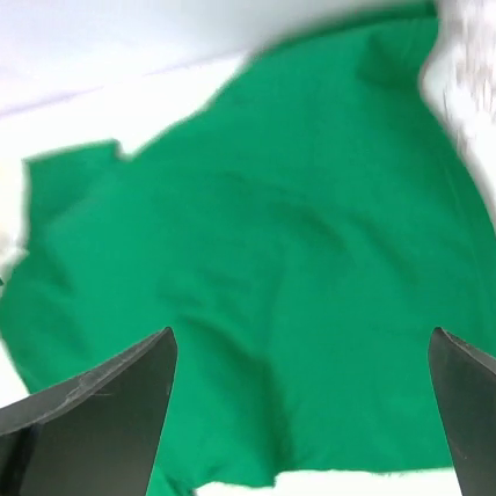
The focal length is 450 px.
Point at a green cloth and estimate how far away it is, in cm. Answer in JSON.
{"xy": [285, 255], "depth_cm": 42.9}
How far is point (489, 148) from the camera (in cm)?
35.7
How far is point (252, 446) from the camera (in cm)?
44.1
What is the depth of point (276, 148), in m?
0.43
